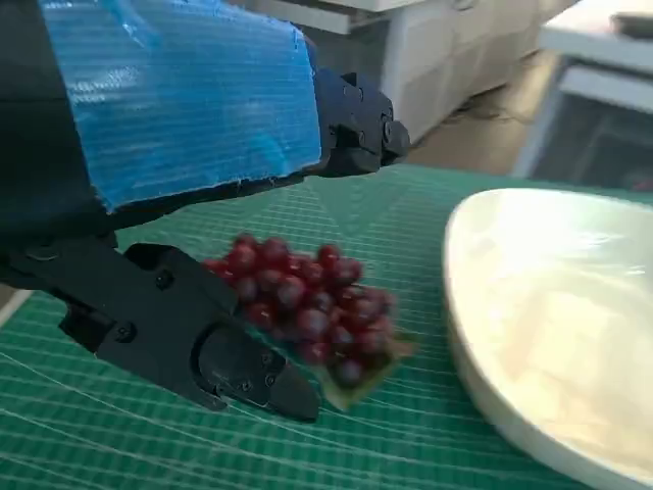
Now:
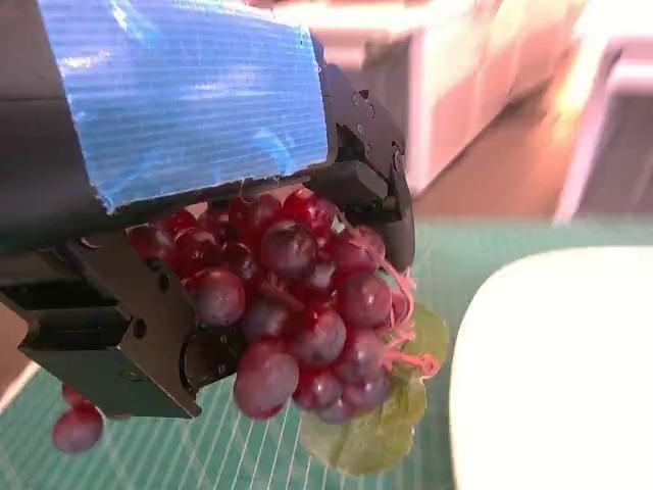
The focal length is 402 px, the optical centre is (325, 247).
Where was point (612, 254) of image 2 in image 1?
[557, 190]
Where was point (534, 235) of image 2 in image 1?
[497, 185]
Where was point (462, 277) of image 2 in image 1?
[441, 207]
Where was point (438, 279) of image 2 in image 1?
[422, 206]
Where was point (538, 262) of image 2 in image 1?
[506, 189]
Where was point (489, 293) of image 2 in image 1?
[472, 202]
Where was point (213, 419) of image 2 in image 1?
hidden
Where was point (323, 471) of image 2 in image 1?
hidden
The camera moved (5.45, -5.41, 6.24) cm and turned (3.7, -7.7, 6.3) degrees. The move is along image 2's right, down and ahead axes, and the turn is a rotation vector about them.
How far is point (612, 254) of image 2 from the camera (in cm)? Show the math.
In image 1: (557, 190)
Lens distortion: small
With the camera's turn undone = (557, 190) rotated by (-3.7, 7.7, -6.3) degrees = (626, 182)
Parallax in y = 182 − 254 = -72 px
Pixels from centre = 182 − 247 = -65 px
Depth = (focal length × move down − pixels from centre × move ahead) ÷ parallax = (402 × (-5.41) − (-65) × 6.24) ÷ (-72) = (-2174.82 − (-405.6)) ÷ (-72) = -1769.22 ÷ (-72) = 24.6 cm
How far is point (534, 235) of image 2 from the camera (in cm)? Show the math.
In image 1: (497, 185)
Lens distortion: small
With the camera's turn undone = (497, 185) rotated by (-3.7, 7.7, -6.3) degrees = (556, 185)
Parallax in y = 185 − 235 = -50 px
Pixels from centre = 185 − 247 = -62 px
Depth = (focal length × move down − pixels from centre × move ahead) ÷ parallax = (402 × (-5.41) − (-62) × 6.24) ÷ (-50) = (-2174.82 − (-386.88)) ÷ (-50) = -1787.94 ÷ (-50) = 35.8 cm
